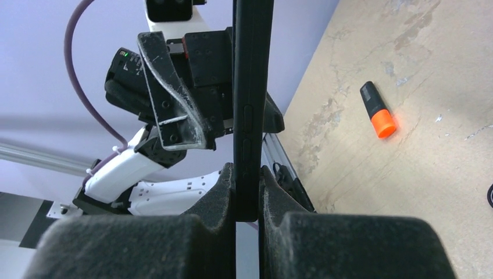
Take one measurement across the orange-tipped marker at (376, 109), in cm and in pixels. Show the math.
Actual size ≈ 2.5 cm
Endpoints: (368, 113), (385, 106)
Apparent size = √((385 − 368)² + (113 − 106)²) = 18 px
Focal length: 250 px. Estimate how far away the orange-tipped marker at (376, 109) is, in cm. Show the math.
Depth = focal length × actual size / apparent size = 250 × 2.5 / 18 = 34.7 cm
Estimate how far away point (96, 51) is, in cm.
59.7
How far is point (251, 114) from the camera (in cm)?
9.2
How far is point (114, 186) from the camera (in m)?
0.431
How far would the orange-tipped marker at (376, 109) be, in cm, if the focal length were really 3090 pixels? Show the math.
Depth = focal length × actual size / apparent size = 3090 × 2.5 / 18 = 429.2 cm
